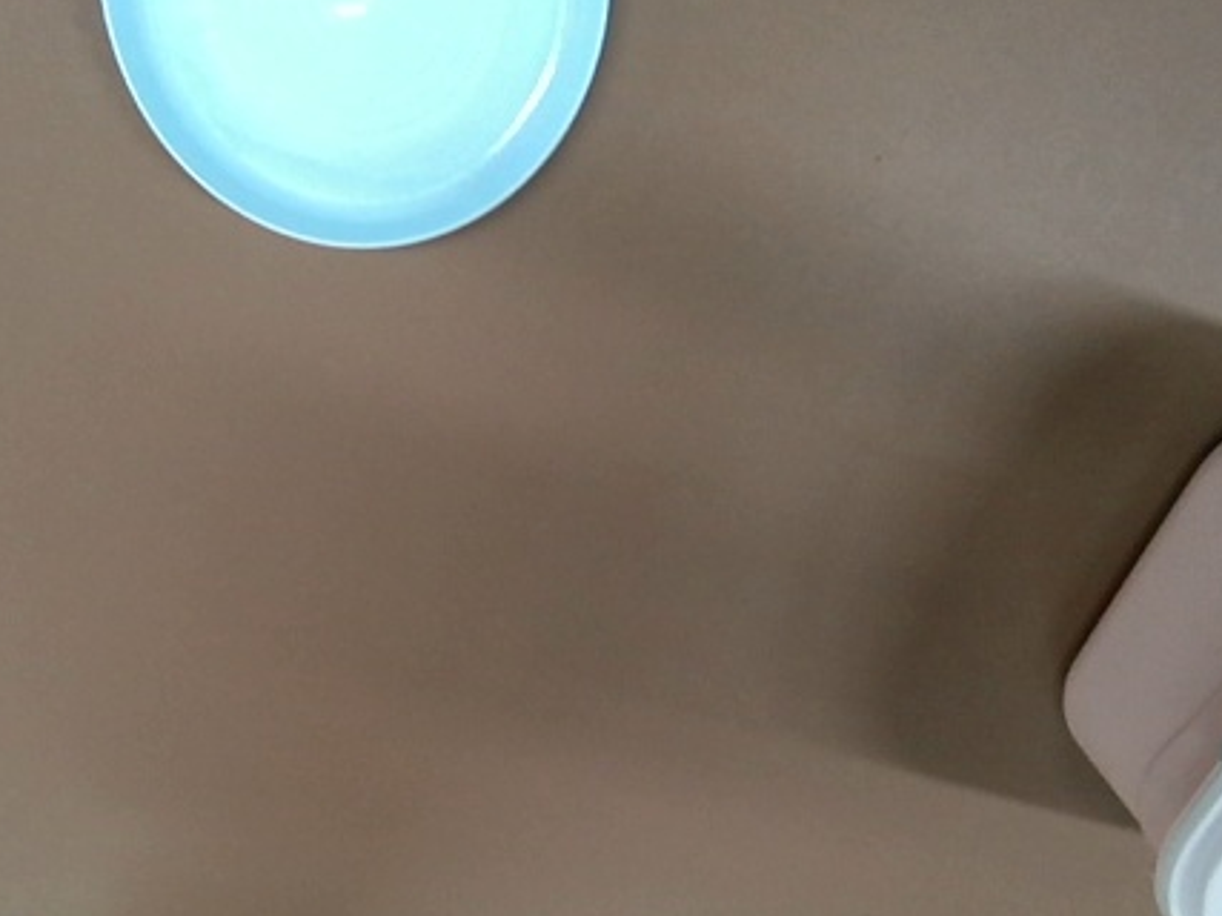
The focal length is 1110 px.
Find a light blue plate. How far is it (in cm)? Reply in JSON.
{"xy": [359, 61], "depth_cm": 42.4}
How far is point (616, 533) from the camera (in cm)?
52.4
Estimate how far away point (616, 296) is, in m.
0.474
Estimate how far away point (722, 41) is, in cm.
43.1
